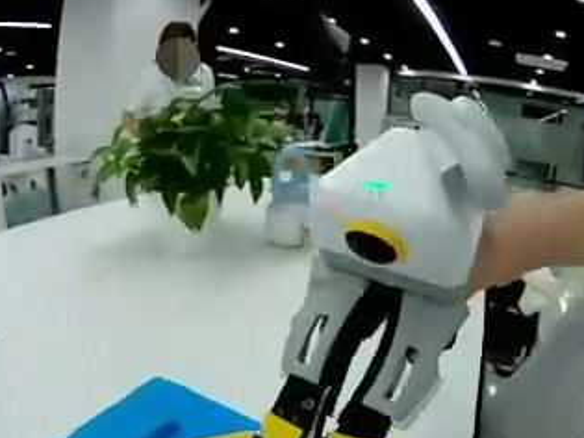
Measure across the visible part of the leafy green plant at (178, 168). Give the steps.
Physical size ≈ 33.7 cm
Edges: (126, 194), (275, 122)
Size in pixels = √((275 - 126)² + (194 - 122)²) = 165 px
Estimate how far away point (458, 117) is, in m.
0.134
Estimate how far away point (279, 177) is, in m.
0.790
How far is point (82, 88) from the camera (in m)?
2.748
